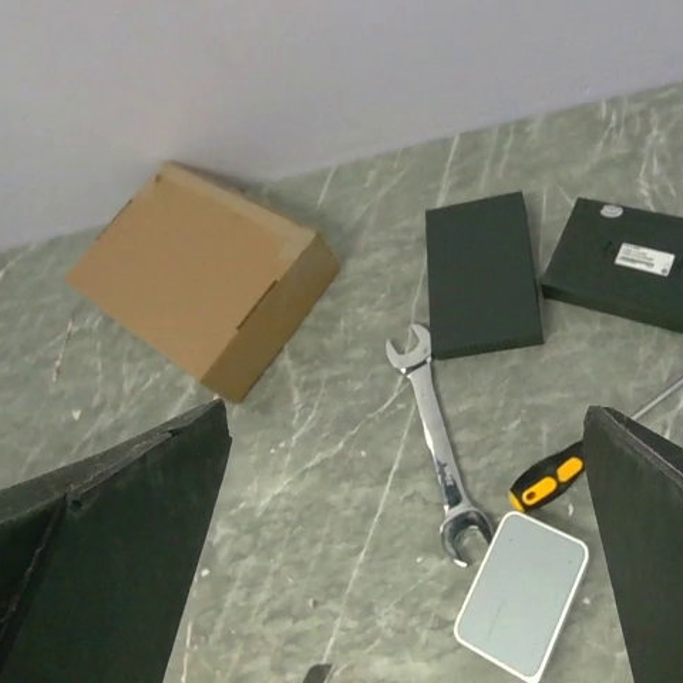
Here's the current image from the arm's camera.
After a vertical flip of this frame, where would the yellow-black handle appear: right or left? -> Right
Which way should the box at 202,269 slide to reach the nearer side edge of the photo, left or right? -> Left
